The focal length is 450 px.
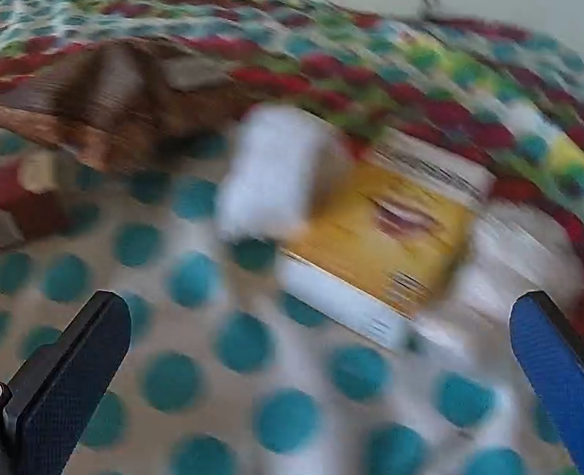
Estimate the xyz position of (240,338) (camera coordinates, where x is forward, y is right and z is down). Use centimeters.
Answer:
(16.9, -2.0, 3.9)

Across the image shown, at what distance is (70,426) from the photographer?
0.08m

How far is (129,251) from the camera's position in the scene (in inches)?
7.60

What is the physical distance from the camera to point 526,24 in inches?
12.21

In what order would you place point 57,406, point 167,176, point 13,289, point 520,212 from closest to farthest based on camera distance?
point 57,406 → point 520,212 → point 13,289 → point 167,176

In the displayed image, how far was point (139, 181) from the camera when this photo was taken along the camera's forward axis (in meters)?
0.22

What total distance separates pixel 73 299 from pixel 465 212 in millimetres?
163

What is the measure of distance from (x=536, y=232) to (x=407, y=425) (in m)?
0.08

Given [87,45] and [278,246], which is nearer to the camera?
[278,246]

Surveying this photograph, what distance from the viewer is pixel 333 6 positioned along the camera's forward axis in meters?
0.34

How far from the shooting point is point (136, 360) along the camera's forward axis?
162mm

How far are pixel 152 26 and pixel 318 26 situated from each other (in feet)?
0.45

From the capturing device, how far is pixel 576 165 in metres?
0.22

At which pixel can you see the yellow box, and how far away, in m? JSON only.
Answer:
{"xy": [382, 245], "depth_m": 0.160}

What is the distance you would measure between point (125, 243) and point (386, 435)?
0.441 feet

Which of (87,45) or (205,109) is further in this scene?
(87,45)

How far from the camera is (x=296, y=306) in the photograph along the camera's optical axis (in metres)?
0.18

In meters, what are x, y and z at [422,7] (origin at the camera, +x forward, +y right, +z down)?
(0.328, 0.108, -0.187)
